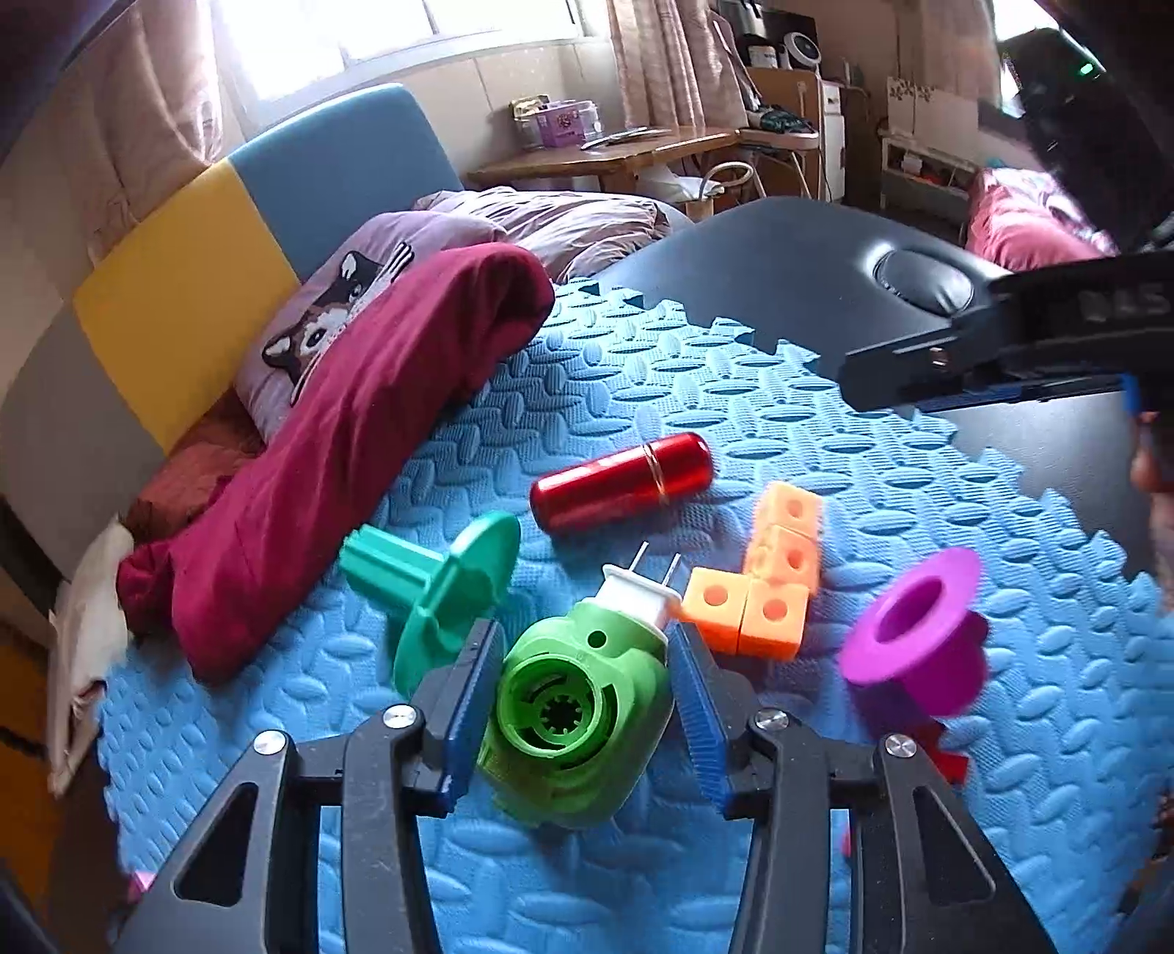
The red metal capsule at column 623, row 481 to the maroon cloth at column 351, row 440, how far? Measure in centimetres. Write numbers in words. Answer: fourteen centimetres
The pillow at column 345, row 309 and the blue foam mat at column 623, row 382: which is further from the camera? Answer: the pillow
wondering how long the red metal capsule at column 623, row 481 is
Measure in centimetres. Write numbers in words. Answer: seven centimetres
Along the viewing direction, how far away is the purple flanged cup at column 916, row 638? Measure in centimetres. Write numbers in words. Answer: nine centimetres
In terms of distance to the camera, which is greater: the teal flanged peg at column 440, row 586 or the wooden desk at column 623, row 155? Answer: the wooden desk
